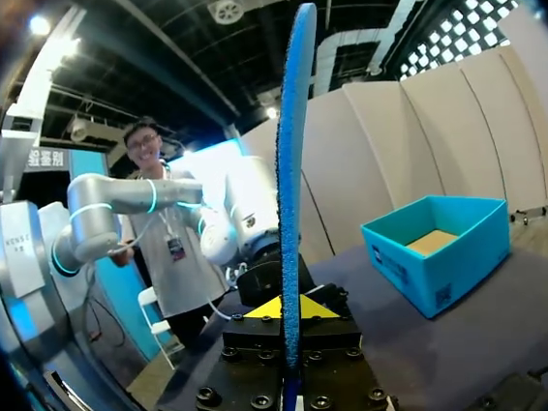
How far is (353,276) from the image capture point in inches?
23.45

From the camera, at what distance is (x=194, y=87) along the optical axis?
4.31m

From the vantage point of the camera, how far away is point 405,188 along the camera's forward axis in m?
1.60

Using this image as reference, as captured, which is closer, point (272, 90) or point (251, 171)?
point (251, 171)

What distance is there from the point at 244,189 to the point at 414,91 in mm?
2287

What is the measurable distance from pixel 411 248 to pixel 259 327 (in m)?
0.68

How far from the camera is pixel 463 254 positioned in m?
0.24

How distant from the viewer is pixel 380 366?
0.23 m

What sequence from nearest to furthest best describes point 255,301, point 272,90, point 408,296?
point 255,301 → point 408,296 → point 272,90

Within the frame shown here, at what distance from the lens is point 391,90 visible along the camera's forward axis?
1605 millimetres

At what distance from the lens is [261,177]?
1.128 feet

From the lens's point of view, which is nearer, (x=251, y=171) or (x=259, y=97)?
(x=251, y=171)

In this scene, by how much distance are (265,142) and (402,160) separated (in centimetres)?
133.0

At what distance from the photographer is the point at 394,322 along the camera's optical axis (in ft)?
1.02

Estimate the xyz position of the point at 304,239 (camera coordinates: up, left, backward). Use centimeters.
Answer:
(-32.9, -29.5, -195.2)

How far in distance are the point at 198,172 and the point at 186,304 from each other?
1.27 metres

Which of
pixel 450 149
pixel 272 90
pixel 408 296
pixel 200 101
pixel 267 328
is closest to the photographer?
pixel 267 328

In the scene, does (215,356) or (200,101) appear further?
(200,101)

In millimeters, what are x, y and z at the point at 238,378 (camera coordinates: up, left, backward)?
(-58, 14, -50)

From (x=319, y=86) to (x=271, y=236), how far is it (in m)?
6.39

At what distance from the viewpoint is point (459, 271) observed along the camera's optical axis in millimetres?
246

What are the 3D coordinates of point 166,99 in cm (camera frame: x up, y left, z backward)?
(271.4, 276.5, -412.9)

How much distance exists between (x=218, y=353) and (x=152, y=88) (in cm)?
512.2
